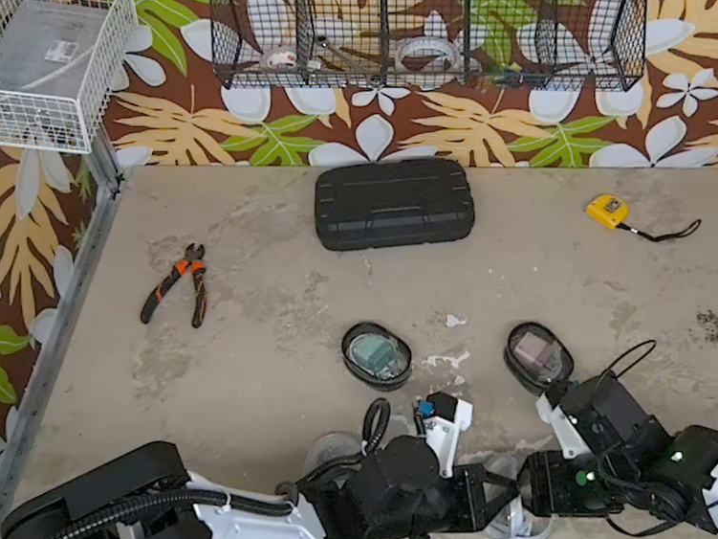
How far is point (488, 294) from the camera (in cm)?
108.5
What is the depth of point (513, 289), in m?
1.082
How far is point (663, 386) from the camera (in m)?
0.985
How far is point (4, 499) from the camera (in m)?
0.928
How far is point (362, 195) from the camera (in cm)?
112.6
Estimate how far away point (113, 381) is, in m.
0.983
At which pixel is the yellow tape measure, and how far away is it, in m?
(611, 211), 1.159 m
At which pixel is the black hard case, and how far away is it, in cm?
(398, 201), 112.0 cm
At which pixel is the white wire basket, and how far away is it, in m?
(32, 53), 0.873 m
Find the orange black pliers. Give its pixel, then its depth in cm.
(194, 262), 109.4 cm
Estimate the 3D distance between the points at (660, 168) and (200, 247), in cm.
81.7
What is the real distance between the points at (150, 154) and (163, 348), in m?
0.397
